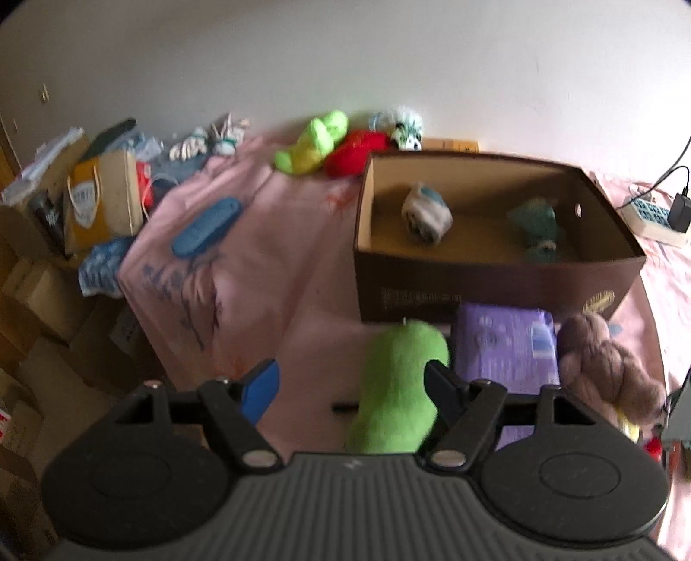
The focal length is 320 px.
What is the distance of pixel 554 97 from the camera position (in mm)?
485

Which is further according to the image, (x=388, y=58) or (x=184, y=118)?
(x=184, y=118)

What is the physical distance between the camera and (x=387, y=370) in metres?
0.237

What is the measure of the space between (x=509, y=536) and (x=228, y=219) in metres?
0.549

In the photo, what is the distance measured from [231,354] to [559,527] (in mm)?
411

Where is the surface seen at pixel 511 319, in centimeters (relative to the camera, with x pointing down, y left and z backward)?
(3.0, -13.8, -26.4)

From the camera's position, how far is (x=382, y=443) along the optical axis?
196 mm

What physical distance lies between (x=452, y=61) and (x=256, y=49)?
432 millimetres

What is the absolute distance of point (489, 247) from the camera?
41.2 cm

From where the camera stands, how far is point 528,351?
242 mm

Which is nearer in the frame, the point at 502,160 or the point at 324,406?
the point at 324,406

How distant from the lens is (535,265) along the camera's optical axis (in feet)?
0.801

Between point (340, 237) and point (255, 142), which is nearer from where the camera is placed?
point (340, 237)

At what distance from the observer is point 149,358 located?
1.052 metres

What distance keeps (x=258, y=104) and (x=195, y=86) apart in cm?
20.2

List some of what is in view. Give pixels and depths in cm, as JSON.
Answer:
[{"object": "fuzzy green plush", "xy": [399, 388], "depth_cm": 22.4}, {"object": "open brown cardboard box", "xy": [496, 276], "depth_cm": 25.8}]

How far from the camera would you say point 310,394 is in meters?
0.299

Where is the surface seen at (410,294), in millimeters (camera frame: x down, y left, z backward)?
(7, -50, -295)
